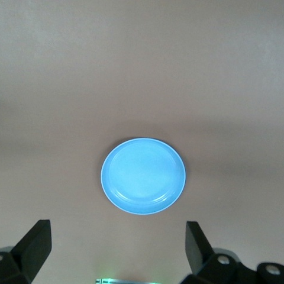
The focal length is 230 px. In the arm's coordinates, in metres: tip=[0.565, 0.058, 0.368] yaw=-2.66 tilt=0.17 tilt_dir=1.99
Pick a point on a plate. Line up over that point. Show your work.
Plate: at (143, 175)
Going straight down, the gripper lands at: (131, 123)
Offset right in the picture ≈ 0.029 m
Offset up in the picture ≈ -0.128 m
Picture right, in the arm's axes = (cos(yaw), sin(yaw)) = (cos(-2.66), sin(-2.66)) = (-0.886, -0.463)
Picture up, in the arm's axes = (-sin(yaw), cos(yaw)) = (0.463, -0.886)
Move = offset right × picture right + offset up × picture up = 0.029 × (-0.886, -0.463) + (-0.128) × (0.463, -0.886) = (-0.085, 0.100) m
Target = tip + move = (0.565, 0.058) + (-0.085, 0.100) = (0.480, 0.158) m
Distance to move = √((-0.085)² + 0.100²) = 0.131 m
Lined up before moving (within 0.02 m)? 0.131 ≥ 0.02, so no
